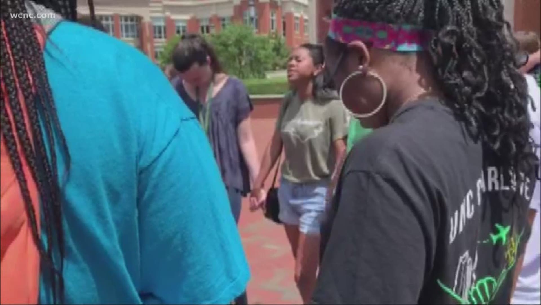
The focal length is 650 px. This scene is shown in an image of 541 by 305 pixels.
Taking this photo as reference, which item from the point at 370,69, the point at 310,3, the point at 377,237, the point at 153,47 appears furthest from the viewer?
the point at 153,47

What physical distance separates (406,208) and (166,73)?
498 centimetres

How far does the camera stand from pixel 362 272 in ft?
3.84

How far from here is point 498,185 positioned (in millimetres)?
1350

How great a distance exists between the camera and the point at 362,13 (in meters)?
1.37

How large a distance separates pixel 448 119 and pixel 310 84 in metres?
2.68

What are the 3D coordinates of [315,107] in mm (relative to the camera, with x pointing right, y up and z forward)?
(268, 265, 3848)

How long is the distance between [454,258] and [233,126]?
306 cm

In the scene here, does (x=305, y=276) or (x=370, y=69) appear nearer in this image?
(x=370, y=69)

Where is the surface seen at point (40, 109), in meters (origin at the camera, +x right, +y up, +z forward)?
(-0.33, 0.06, 0.92)

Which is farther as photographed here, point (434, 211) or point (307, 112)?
point (307, 112)

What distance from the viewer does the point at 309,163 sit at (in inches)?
150

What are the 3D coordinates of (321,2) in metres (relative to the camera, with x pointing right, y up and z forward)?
(0.13, 0.39, 1.69)

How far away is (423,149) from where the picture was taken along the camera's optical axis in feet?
3.88

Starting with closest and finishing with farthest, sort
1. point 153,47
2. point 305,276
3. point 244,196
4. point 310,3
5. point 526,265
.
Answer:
point 310,3 < point 526,265 < point 305,276 < point 244,196 < point 153,47

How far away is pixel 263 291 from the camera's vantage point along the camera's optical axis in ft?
15.3

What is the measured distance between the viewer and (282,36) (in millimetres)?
3803

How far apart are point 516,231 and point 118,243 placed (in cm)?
94

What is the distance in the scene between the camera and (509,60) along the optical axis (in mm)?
1437

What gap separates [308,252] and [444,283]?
2535 mm

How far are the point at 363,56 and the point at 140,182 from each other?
62cm

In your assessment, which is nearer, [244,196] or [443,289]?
[443,289]

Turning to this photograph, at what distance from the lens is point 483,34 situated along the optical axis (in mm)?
1379
